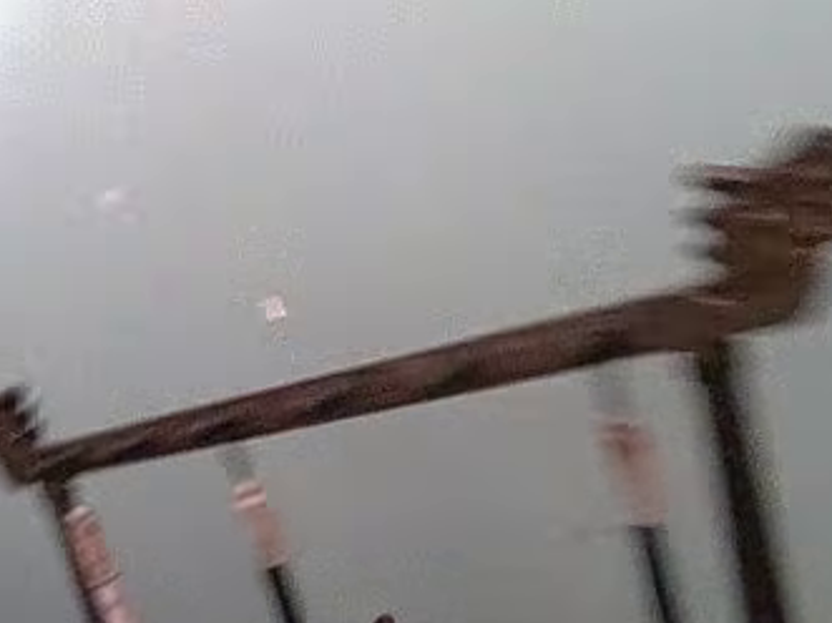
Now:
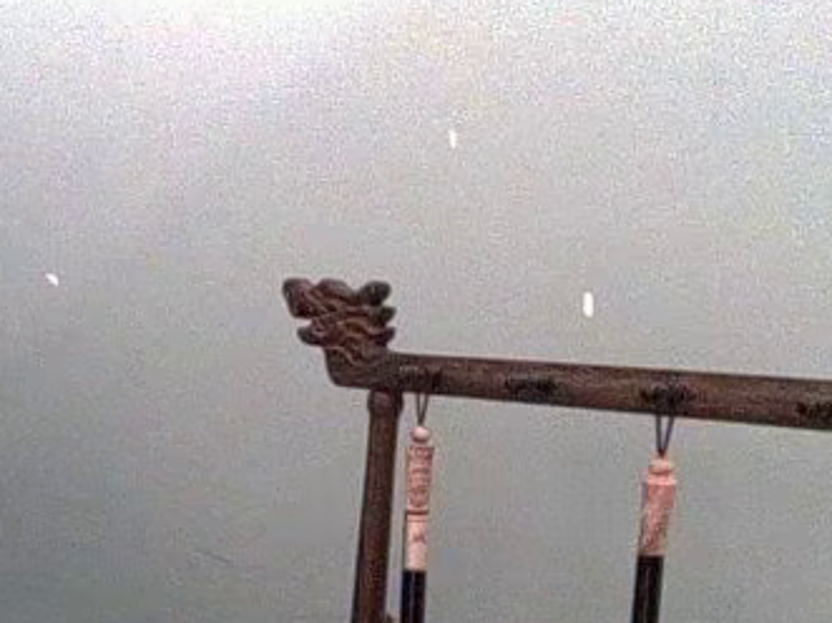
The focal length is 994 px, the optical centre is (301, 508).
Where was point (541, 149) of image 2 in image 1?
[185, 182]
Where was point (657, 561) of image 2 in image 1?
[282, 567]
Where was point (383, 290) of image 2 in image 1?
[15, 394]
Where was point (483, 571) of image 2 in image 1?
[293, 569]
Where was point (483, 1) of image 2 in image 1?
[88, 65]
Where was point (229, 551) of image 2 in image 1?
hidden
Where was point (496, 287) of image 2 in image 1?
[200, 315]
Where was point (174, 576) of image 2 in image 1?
out of view
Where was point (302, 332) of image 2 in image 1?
out of view
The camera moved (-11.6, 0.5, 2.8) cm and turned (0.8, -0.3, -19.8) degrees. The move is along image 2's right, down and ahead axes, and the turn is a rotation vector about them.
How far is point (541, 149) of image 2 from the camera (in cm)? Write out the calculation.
Match in image 1: (185, 182)
Lens distortion: small
Without the rotation = (185, 182) rotated by (-0.8, 0.3, 19.8) degrees = (305, 178)
Disparity in x = 305 - 541 = -236 px
Pixels from centre = 305 - 301 = 4 px
Depth = (focal length · move right - pixels from centre · move ahead) / disparity = (994 · (-11.6) - 4 · 2.8) / (-236) = (-11530.4 - 11.2) / (-236) = -11541.6 / (-236) = 48.9 cm
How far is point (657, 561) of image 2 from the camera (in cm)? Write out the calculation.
Match in image 1: (282, 567)
Lens distortion: small
Without the rotation = (282, 567) rotated by (-0.8, 0.3, 19.8) degrees = (266, 572)
Disparity in x = 266 - 657 = -391 px
Pixels from centre = 266 - 301 = -35 px
Depth = (focal length · move right - pixels from centre · move ahead) / disparity = (994 · (-11.6) - (-35) · 2.8) / (-391) = (-11530.4 - (-98)) / (-391) = -11432.4 / (-391) = 29.2 cm
